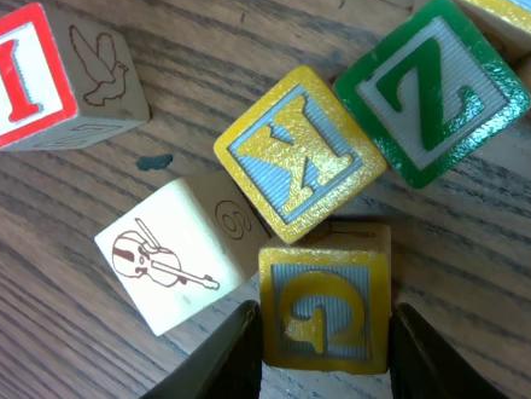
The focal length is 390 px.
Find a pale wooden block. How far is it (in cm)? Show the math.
Location: (179, 247)
Edges: (153, 194), (220, 298)
Size in the image = sqrt((220 - 153)^2 + (298 - 194)^2) = 124 px
True size ≈ 3.0 cm
Depth = focal length * true size / size in the image = 390 * 3.0 / 124 = 9.4 cm
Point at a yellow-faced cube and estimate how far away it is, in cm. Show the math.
Location: (326, 272)
Edges: (261, 298), (390, 298)
Size in the image = 390 - 261 = 129 px
True size ≈ 2.9 cm
Depth = focal length * true size / size in the image = 390 * 2.9 / 129 = 8.8 cm
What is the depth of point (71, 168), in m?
0.133
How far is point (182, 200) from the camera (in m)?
0.094
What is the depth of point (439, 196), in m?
0.112
